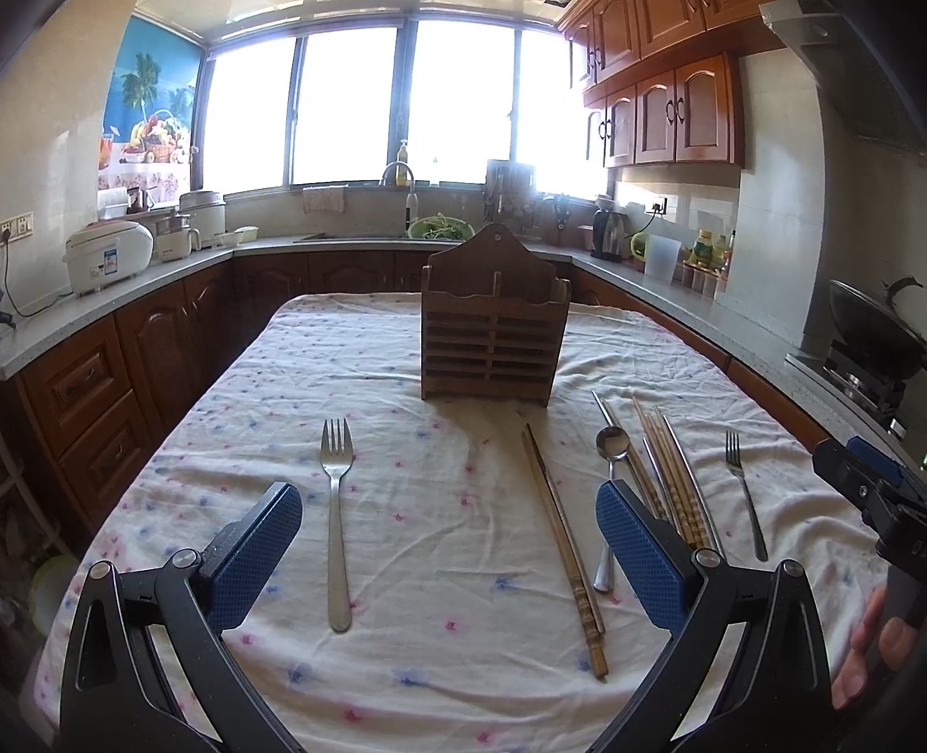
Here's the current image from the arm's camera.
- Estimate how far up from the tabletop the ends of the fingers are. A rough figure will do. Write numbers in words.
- Eleven centimetres.
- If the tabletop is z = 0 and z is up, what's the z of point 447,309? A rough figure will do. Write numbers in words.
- Ten centimetres.
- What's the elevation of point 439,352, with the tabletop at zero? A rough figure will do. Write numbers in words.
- Five centimetres.
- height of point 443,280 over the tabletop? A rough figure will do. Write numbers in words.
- Twelve centimetres.
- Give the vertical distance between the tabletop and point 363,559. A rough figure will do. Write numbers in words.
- Zero centimetres.
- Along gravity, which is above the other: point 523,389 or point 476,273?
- Point 476,273.
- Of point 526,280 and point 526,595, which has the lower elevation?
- Point 526,595.
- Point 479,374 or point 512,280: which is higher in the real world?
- Point 512,280.
